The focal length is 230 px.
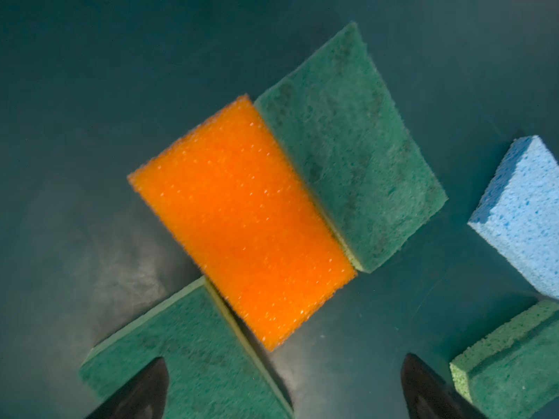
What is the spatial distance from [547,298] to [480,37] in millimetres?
223

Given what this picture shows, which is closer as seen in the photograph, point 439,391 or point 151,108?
point 439,391

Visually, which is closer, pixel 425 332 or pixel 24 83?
pixel 24 83

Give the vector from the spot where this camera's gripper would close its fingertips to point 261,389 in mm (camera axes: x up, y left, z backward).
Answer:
(-43, 13, -39)

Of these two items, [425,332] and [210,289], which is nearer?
[210,289]

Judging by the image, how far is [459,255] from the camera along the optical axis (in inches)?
7.05

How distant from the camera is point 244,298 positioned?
12.7 cm

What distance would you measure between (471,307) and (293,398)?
159mm

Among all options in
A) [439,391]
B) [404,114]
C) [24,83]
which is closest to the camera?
[439,391]

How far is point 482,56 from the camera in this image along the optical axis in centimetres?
17.0

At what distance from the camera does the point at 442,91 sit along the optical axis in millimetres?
165

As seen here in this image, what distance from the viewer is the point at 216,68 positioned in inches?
5.30

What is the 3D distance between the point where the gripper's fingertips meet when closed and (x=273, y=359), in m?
0.07

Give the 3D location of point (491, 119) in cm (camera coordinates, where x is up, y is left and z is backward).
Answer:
(6.3, -15.9, -17.6)

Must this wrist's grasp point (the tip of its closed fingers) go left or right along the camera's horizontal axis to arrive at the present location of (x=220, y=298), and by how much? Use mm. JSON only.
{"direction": "left", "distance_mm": 36}

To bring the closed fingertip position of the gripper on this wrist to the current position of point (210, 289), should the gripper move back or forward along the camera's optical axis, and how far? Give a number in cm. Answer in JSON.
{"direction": "forward", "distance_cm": 3.6}

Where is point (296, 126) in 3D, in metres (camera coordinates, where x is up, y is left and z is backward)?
(0.041, -0.009, -0.128)

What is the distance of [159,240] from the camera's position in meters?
0.13

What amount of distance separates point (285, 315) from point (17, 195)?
0.15 metres

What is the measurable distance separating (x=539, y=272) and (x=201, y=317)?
0.840 feet

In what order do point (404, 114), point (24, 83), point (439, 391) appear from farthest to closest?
point (404, 114)
point (24, 83)
point (439, 391)

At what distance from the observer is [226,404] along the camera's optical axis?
12.9 cm

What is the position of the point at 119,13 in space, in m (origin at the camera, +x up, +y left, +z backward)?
(0.090, 0.079, -0.123)

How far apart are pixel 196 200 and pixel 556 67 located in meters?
0.29

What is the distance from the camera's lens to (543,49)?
7.16 inches

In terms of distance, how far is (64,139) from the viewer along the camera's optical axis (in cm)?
12.1

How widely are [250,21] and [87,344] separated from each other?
7.47 inches
